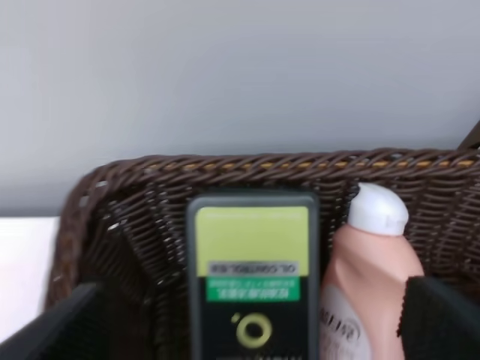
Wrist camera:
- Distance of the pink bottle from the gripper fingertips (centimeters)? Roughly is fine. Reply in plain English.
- Looks like 12 cm.
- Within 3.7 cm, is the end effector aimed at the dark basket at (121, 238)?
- no
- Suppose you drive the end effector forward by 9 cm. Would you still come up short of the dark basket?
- yes
